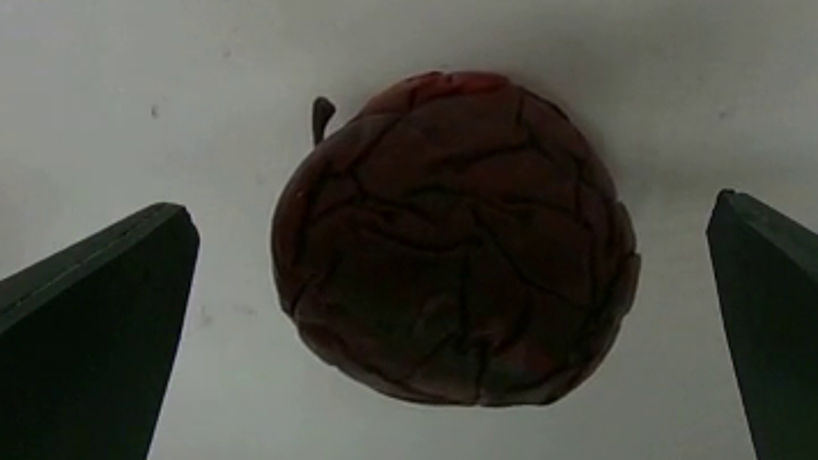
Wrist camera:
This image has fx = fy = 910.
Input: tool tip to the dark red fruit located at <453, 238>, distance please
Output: 0.7 cm
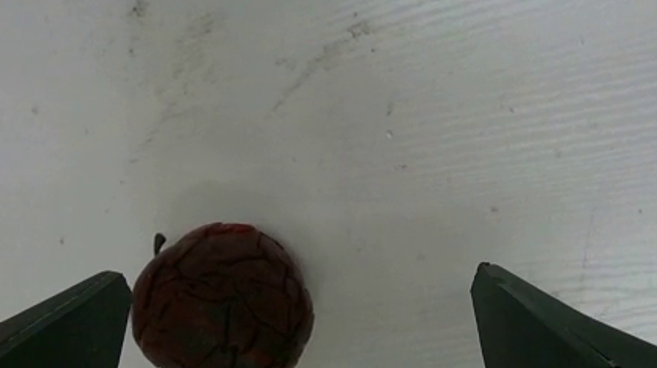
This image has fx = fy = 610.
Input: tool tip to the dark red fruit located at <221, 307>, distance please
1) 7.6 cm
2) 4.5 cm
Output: 1
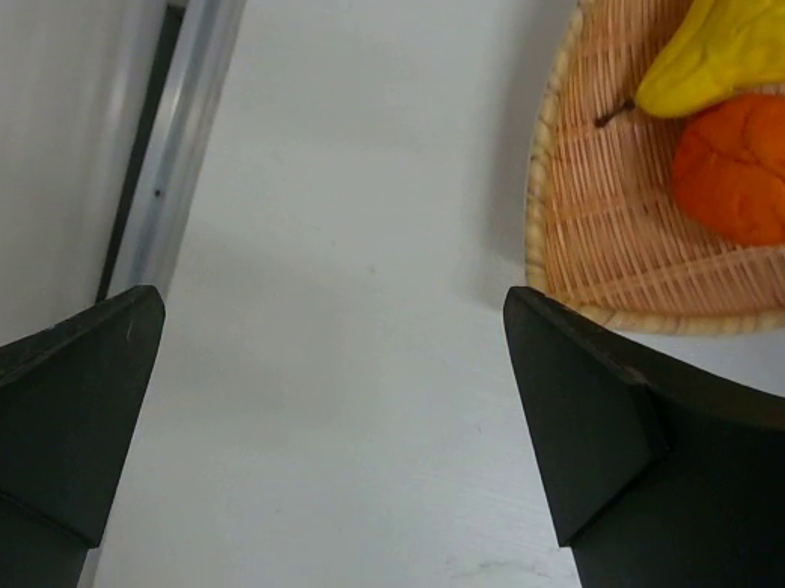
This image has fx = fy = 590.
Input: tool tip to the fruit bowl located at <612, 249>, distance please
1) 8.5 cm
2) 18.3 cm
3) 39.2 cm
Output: 2
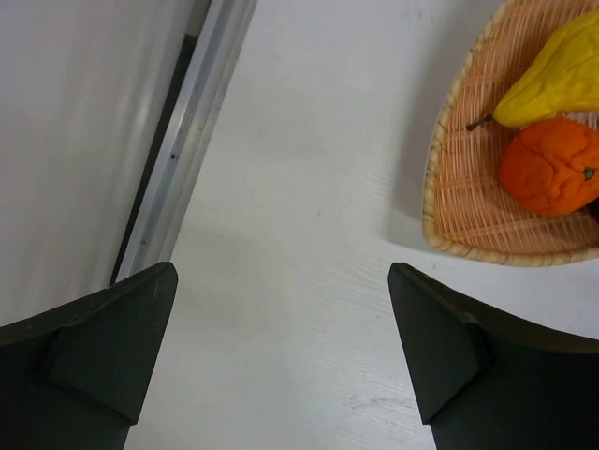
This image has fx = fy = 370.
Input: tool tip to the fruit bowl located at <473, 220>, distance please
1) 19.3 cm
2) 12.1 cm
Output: 1
